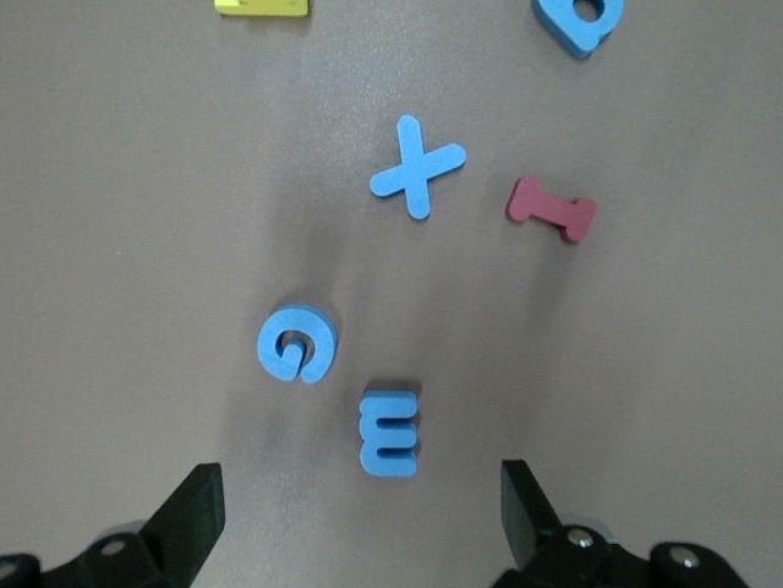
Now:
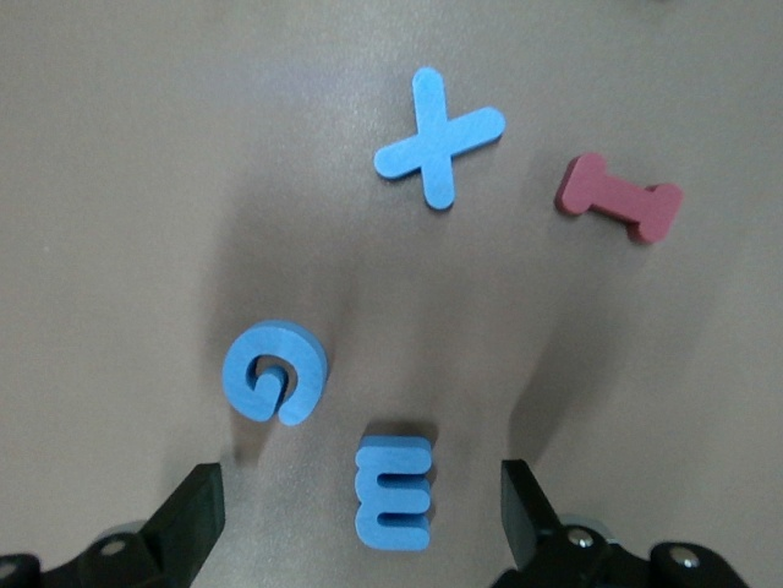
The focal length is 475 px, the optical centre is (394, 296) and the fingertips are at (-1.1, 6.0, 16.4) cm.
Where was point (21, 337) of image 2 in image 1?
[98, 321]
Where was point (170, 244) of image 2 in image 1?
[214, 247]
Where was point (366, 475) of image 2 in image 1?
[367, 420]
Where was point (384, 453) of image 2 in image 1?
[381, 403]
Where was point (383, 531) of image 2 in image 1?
[381, 462]
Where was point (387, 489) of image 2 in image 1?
[383, 430]
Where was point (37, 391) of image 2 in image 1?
[111, 363]
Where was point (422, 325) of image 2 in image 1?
[408, 306]
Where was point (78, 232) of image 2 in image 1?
[143, 238]
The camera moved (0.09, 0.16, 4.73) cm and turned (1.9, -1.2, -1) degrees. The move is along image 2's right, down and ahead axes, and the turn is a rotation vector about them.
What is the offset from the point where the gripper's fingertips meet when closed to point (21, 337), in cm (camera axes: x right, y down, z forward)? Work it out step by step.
Match in image 1: (98, 321)
Lens distortion: small
Corrected for the turn = (98, 321) rotated by (-1.9, 1.2, 1) degrees = (111, 331)
Disparity in x = 111 - 21 = 90 px
Pixels from centre = 111 - 394 = -283 px
Depth = (focal length · move right - pixels from centre · move ahead) / disparity = (475 · 0.09 - (-283) · 4.73) / 90 = (42.75 - (-1338.59)) / 90 = 1381.34 / 90 = 15.3 cm
Right of the camera ≈ -12.2 cm
Down from the camera ≈ 1.4 cm
From the fingertips = (right, down, depth) - fingertips = (-12.2, 1.4, 15.3) - (-1.1, 6.0, 16.4) = (-11.1, -4.6, -1.1) cm
Between the fingers? no
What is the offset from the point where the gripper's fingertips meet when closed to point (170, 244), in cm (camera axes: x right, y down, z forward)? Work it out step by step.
Match in image 1: (214, 247)
Lens distortion: small
Corrected for the turn = (214, 247) rotated by (-1.9, 1.2, 1) degrees = (227, 260)
Disparity in x = 227 - 170 = 57 px
Pixels from centre = 227 - 394 = -167 px
Depth = (focal length · move right - pixels from centre · move ahead) / disparity = (475 · 0.09 - (-167) · 4.73) / 57 = (42.75 - (-789.91)) / 57 = 832.66 / 57 = 14.6 cm
Right of the camera = (x - centre x) · depth / focal length = (170 - 394) · 14.6 / 475 = -6.9 cm
Down from the camera = (y - centre y) · depth / focal length = (244 - 296) · 14.6 / 475 = -1.6 cm
From the fingertips = (right, down, depth) - fingertips = (-6.9, -1.6, 14.6) - (-1.1, 6.0, 16.4) = (-5.8, -7.6, -1.8) cm
Between the fingers? no
